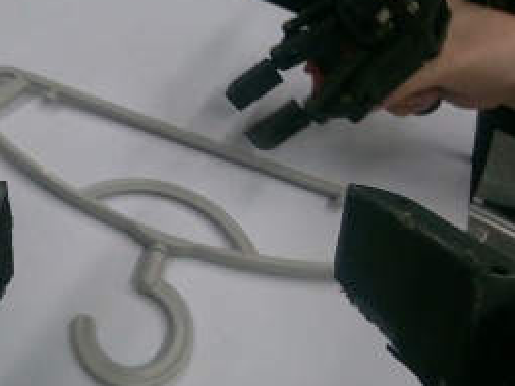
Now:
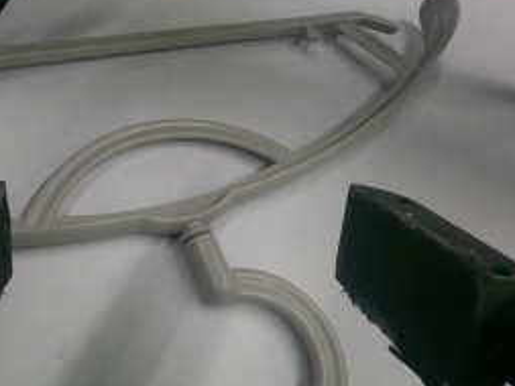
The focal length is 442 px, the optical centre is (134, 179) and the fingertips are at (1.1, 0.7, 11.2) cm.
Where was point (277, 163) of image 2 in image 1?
[240, 250]
